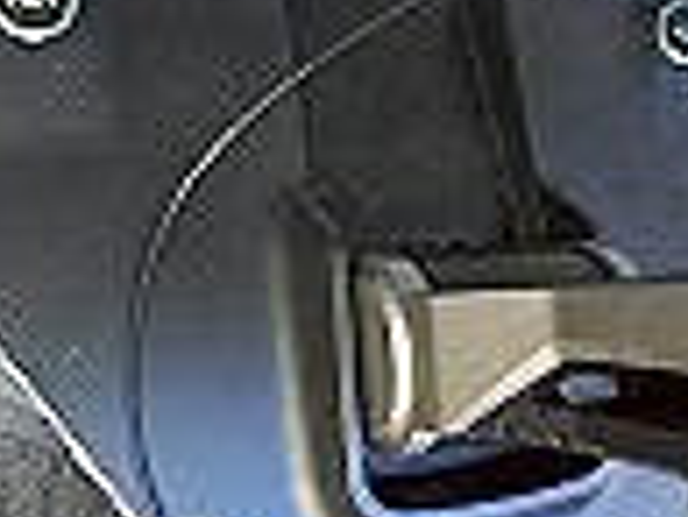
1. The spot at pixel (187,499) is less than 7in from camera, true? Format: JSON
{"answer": false}
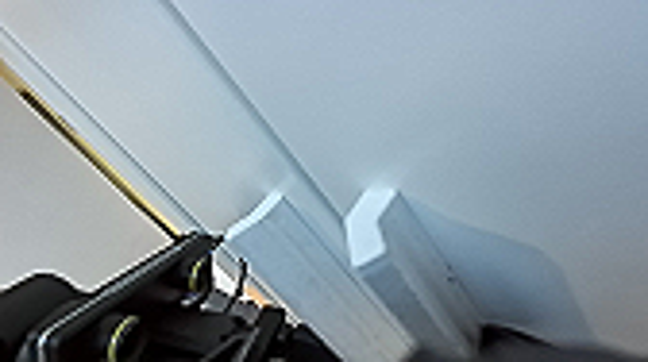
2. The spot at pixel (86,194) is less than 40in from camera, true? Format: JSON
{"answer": false}
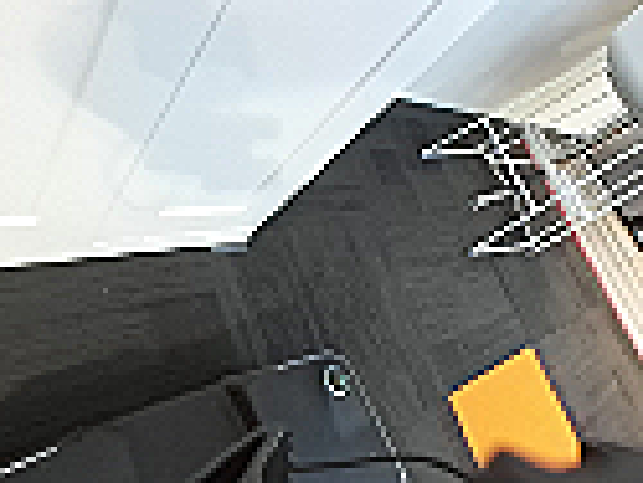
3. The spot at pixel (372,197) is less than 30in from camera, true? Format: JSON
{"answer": false}
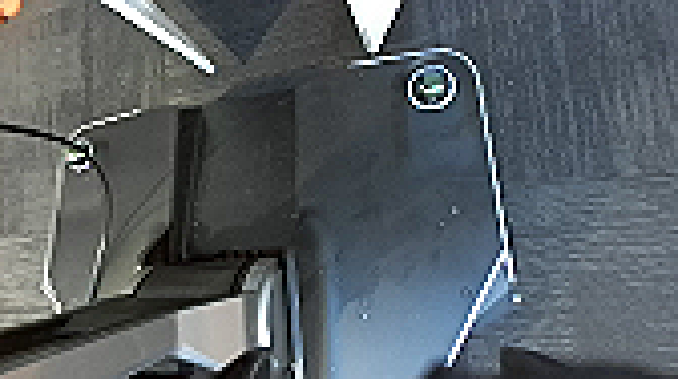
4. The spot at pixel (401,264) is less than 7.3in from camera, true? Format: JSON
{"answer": false}
